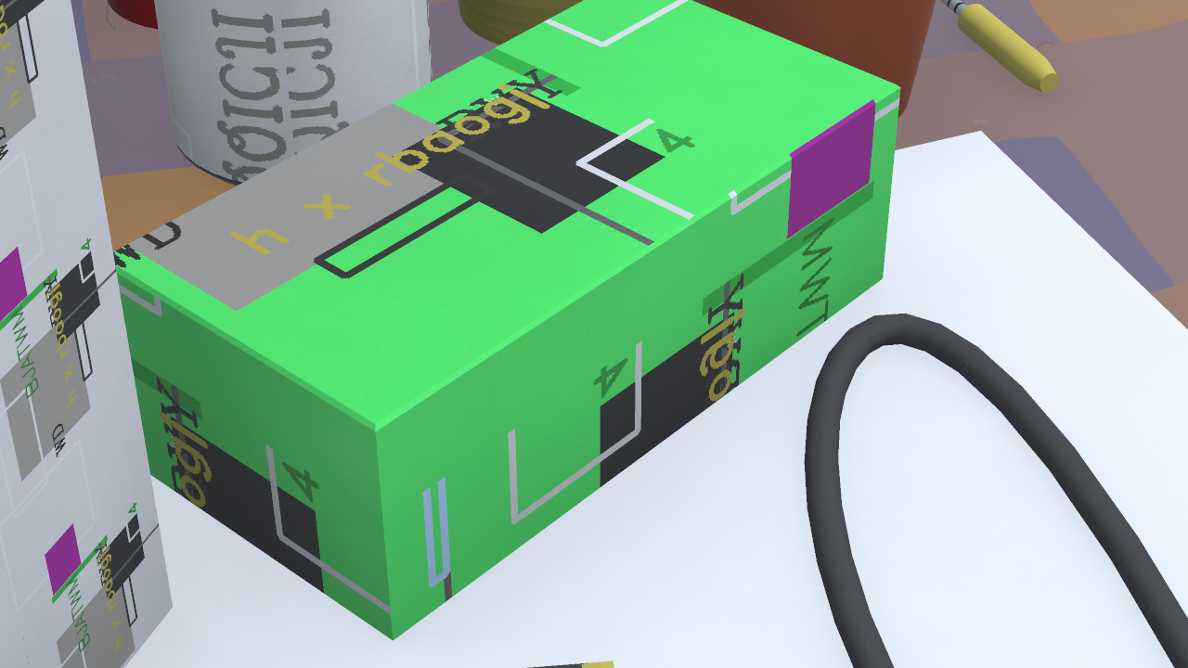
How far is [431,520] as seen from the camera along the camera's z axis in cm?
39.6

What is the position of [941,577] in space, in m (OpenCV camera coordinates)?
(0.067, 0.047, 0.416)

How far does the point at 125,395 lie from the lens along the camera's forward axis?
1.230ft

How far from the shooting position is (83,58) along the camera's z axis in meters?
0.583

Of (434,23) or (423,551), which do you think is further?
(434,23)

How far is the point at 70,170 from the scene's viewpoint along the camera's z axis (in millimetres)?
342

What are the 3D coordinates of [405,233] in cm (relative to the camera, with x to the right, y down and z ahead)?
(-3.7, -2.0, 41.9)

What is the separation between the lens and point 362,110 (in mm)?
517

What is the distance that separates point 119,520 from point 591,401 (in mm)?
94

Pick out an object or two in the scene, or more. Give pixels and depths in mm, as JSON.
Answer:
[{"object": "box", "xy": [502, 291], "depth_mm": 403}]

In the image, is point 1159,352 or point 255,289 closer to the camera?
point 255,289

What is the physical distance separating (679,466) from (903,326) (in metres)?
0.064

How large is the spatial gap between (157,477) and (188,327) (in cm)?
5.1

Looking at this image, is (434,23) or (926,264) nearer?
(926,264)

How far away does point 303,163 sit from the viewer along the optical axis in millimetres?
439

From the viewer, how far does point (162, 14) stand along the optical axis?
0.514 metres

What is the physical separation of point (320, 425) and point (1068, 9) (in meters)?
0.304

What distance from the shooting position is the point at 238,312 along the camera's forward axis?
1.306 feet
